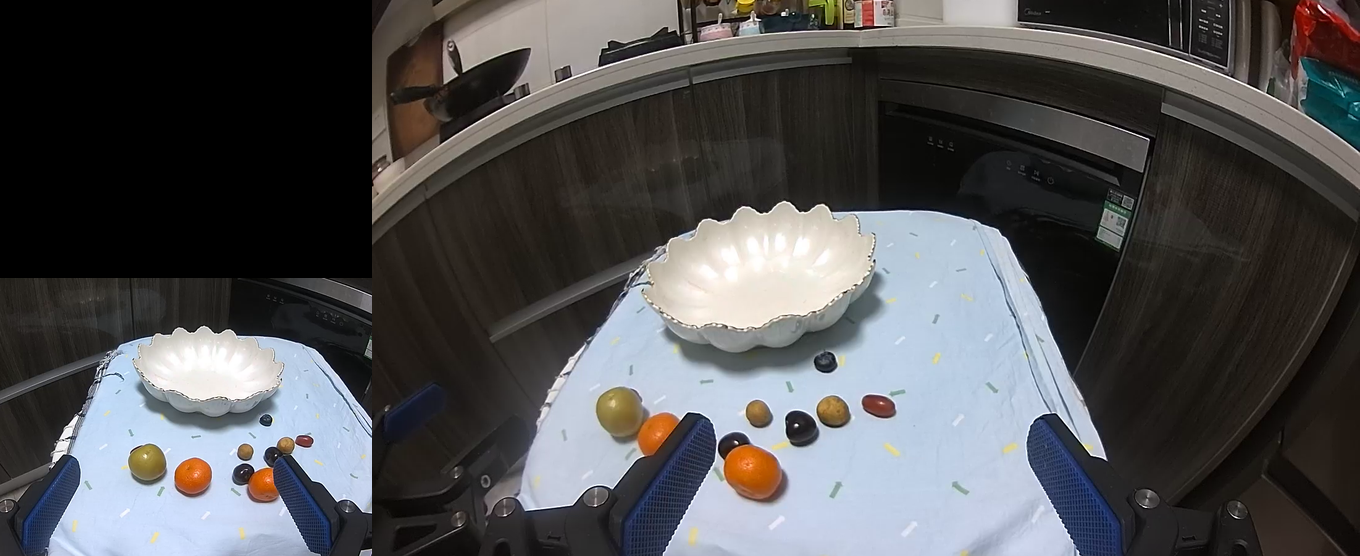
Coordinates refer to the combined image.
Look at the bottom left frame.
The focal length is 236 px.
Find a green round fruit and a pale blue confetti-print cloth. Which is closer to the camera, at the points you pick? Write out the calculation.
Green round fruit: pixel (147, 461), depth ≈ 27.5 cm
Pale blue confetti-print cloth: pixel (217, 543), depth ≈ 22.0 cm
Comparison: 22.0 < 27.5
Answer: pale blue confetti-print cloth
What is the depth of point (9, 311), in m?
0.461
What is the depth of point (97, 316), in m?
0.633
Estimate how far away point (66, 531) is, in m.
0.224
